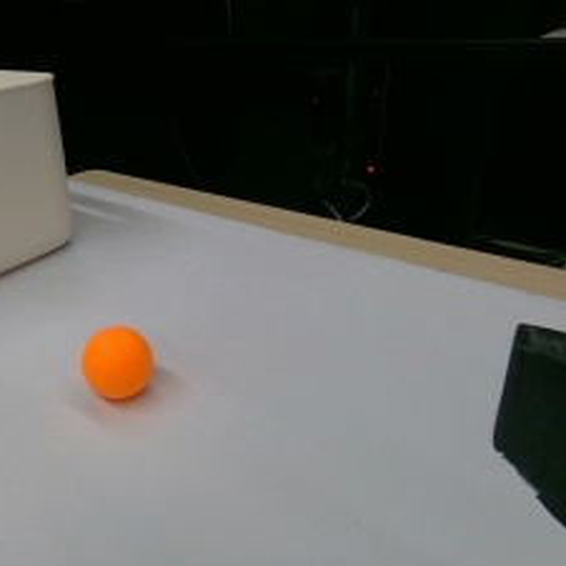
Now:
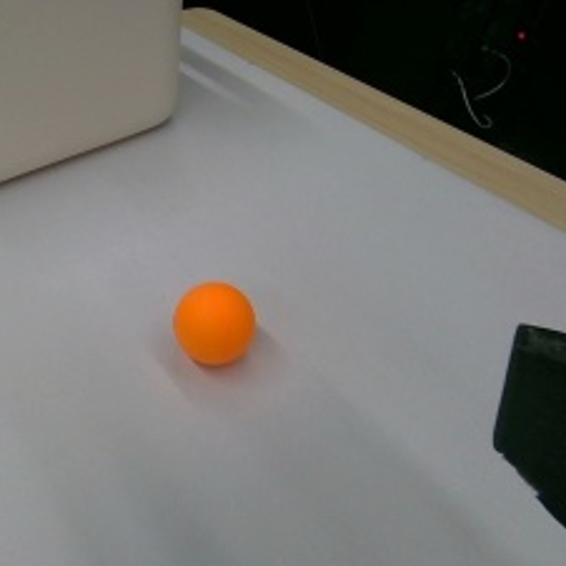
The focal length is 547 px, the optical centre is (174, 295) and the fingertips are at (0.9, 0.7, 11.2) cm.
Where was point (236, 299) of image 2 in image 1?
[136, 338]
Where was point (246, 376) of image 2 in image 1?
[154, 404]
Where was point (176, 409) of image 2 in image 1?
[94, 440]
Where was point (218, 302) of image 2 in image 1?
[120, 341]
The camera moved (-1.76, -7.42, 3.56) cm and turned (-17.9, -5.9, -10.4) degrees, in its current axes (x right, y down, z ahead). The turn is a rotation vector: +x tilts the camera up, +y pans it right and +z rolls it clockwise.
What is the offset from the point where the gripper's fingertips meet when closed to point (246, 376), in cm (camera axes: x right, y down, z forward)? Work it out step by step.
In image 1: (154, 404)
Lens distortion: small
Without the rotation = (154, 404) rotated by (17.9, 5.9, 10.4) degrees = (207, 232)
Shift in y = 232 - 376 = -144 px
Pixels from centre = 232 - 295 = -63 px
Depth = (focal length * move down - pixels from centre * move ahead) / shift = (547 * (-7.42) - (-63) * 3.56) / (-144) = (-4058.74 - (-224.28)) / (-144) = -3834.46 / (-144) = 26.6 cm
Right of the camera = (x - centre x) * depth / focal length = (246 - 174) * 26.6 / 547 = 3.5 cm
Down from the camera = (y - centre y) * depth / focal length = (376 - 295) * 26.6 / 547 = 3.9 cm
From the fingertips = (right, down, depth) - fingertips = (3.5, 3.9, 26.6) - (0.9, 0.7, 11.2) = (2.6, 3.2, 15.4) cm
Would closing now pinch that exact spot? no
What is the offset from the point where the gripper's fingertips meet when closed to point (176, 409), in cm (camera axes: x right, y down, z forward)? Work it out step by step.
In image 1: (94, 440)
Lens distortion: small
Without the rotation = (94, 440) rotated by (17.9, 5.9, 10.4) degrees = (144, 255)
Shift in y = 255 - 409 = -154 px
Pixels from centre = 255 - 295 = -40 px
Depth = (focal length * move down - pixels from centre * move ahead) / shift = (547 * (-7.42) - (-40) * 3.56) / (-154) = (-4058.74 - (-142.4)) / (-154) = -3916.34 / (-154) = 25.4 cm
Right of the camera = (x - centre x) * depth / focal length = (176 - 174) * 25.4 / 547 = 0.1 cm
Down from the camera = (y - centre y) * depth / focal length = (409 - 295) * 25.4 / 547 = 5.3 cm
From the fingertips = (right, down, depth) - fingertips = (0.1, 5.3, 25.4) - (0.9, 0.7, 11.2) = (-0.8, 4.6, 14.2) cm
Would closing now pinch that exact spot? no
